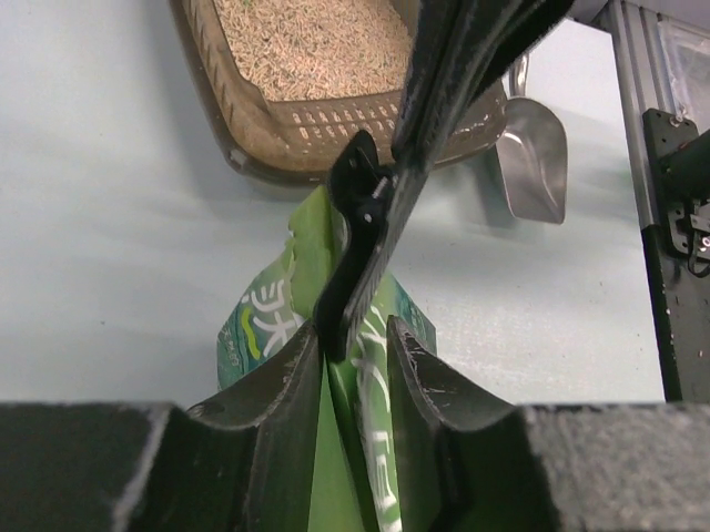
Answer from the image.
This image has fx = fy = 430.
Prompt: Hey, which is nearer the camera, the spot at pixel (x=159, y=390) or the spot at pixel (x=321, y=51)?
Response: The spot at pixel (x=159, y=390)

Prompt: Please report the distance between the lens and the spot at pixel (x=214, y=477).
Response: 5 cm

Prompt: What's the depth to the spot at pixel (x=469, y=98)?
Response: 14 cm

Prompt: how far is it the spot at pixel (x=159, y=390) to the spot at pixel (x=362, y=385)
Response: 20 cm

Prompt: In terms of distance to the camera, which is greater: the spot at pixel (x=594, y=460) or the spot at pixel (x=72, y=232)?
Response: The spot at pixel (x=72, y=232)

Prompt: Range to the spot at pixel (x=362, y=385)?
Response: 15 cm

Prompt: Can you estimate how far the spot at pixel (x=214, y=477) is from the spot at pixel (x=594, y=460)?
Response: 4 cm

